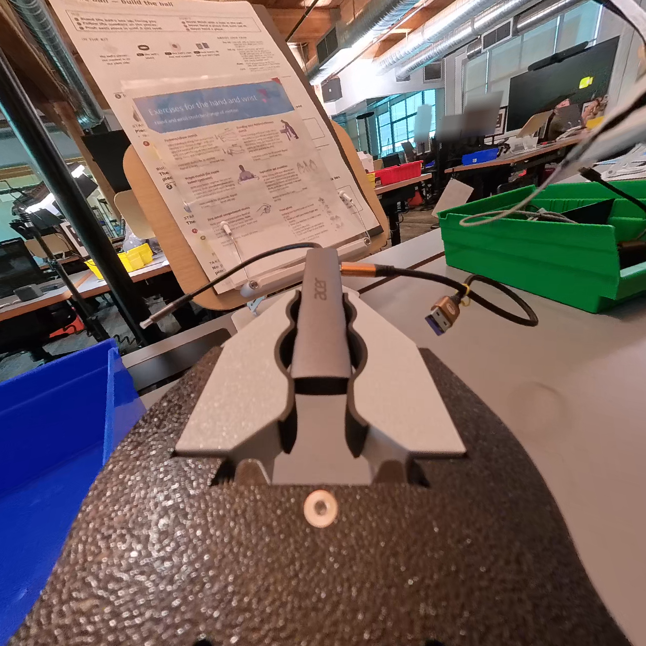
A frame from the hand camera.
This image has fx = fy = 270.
What's the depth of point 287,343 in this frame? Give it in inches. Leave out the unit.
Answer: 4.0
Is the camera more than 62 inches away from point 60,257? Yes or no?
Answer: yes
Does point 309,617 appear deeper in the image than point 110,218? Yes or no?
Answer: no
Is point 474,255 nearer to the point the photo was taken from than point 515,216? Yes or no?
Answer: yes
So how far away from us is point 401,567 in this picture? Give it in inches. Leave out the unit.
Answer: 1.7
Distance, point 401,567 to point 515,216? Give it in inches. Leave out the unit.
Answer: 25.6
